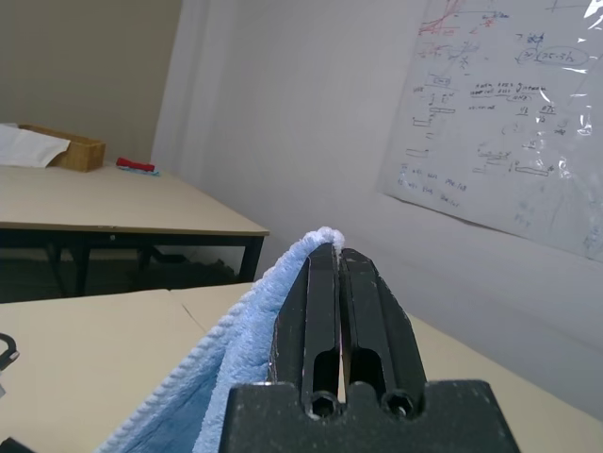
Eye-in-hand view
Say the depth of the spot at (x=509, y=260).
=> Estimated at 46.0 in.
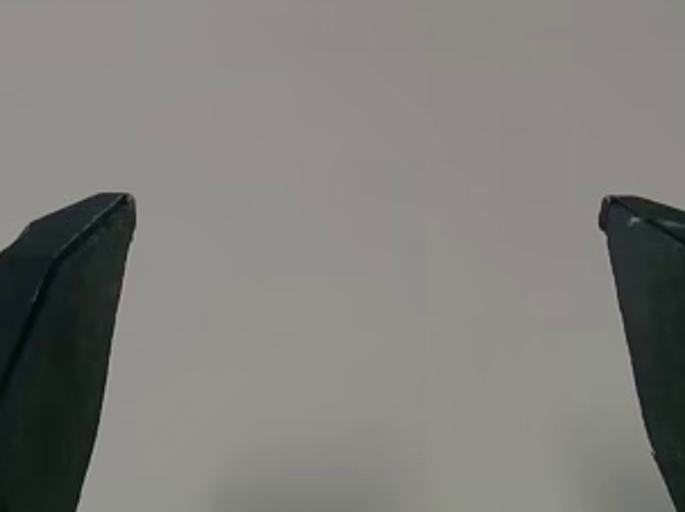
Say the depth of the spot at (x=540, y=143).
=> Estimated at 12.2 in.
